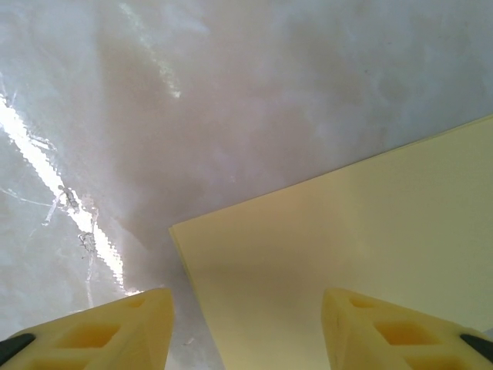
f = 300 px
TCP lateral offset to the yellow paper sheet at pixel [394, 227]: right: 6 centimeters
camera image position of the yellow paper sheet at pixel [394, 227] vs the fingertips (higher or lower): higher
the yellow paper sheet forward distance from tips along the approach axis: 4 centimeters
